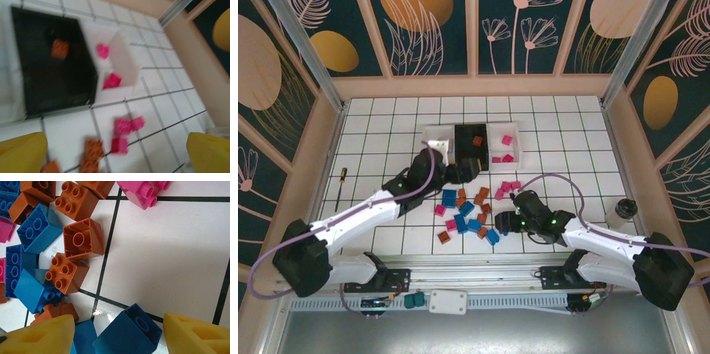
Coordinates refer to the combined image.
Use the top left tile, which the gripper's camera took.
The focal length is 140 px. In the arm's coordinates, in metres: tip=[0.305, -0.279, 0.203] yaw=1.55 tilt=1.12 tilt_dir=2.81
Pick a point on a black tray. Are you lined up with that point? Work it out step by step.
Black tray: at (54, 90)
Where the gripper would land if it went straight down: (57, 160)
Error right in the picture ≈ -0.027 m
Error up in the picture ≈ 0.125 m
Picture right, in the arm's axes = (cos(yaw), sin(yaw)) = (cos(1.55), sin(1.55)) = (0.021, 1.000)
Picture up, in the arm's axes = (-sin(yaw), cos(yaw)) = (-1.000, 0.021)
Move = error right × picture right + error up × picture up = -0.027 × (0.021, 1.000) + 0.125 × (-1.000, 0.021) = (-0.126, -0.024) m
New position = tip + move = (0.305, -0.279) + (-0.126, -0.024) = (0.179, -0.303) m
Length of the move = √((-0.126)² + (-0.024)²) = 0.128 m
Lined up (within 0.02 m)? 0.128 ≥ 0.02, so no
